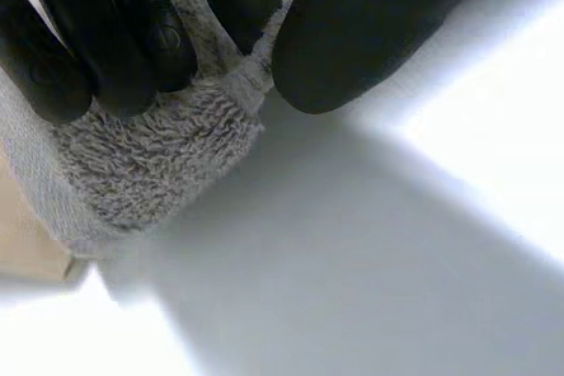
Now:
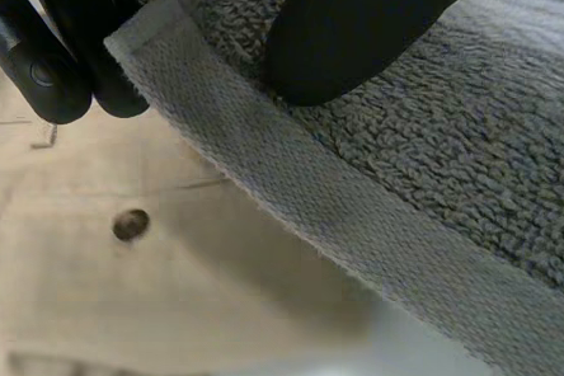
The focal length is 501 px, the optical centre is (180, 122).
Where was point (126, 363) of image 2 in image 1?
out of view
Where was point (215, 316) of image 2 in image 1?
out of view
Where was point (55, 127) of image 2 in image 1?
out of view
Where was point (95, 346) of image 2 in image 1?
out of view
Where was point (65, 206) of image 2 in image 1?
out of view
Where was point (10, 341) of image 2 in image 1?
out of view
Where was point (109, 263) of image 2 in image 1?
out of view
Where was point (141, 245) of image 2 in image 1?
out of view
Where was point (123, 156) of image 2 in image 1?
out of view
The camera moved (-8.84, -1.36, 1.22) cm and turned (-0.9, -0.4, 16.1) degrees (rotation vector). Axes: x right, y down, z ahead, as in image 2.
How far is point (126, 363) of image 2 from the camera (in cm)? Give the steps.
Same point in image 1: out of view, so can't triangulate
Depth by eye ≈ 16.3 cm
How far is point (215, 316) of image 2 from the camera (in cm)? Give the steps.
Same point in image 1: out of view, so can't triangulate
Depth by eye ≈ 16.6 cm
